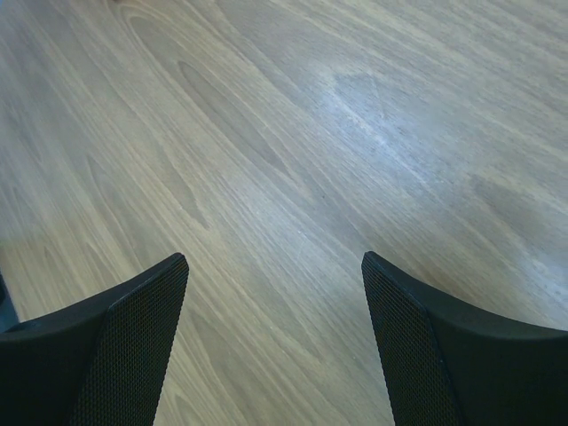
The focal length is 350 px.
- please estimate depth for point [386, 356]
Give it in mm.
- 117 mm
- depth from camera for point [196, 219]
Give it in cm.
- 29.1 cm
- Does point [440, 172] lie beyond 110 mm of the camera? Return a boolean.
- true
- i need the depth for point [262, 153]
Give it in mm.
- 260 mm
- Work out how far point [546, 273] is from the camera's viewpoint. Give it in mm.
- 172 mm
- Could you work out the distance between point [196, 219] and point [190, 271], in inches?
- 1.7 in
